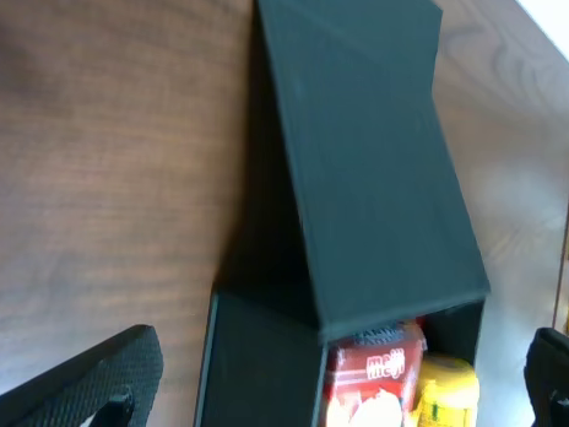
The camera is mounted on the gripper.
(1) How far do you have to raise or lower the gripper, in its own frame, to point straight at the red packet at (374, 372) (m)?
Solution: Down: 0.078 meters.
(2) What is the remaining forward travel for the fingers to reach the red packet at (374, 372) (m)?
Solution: Roughly 0.062 meters.
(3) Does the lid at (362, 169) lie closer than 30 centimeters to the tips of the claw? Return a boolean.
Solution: True
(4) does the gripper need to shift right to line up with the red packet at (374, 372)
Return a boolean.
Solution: True
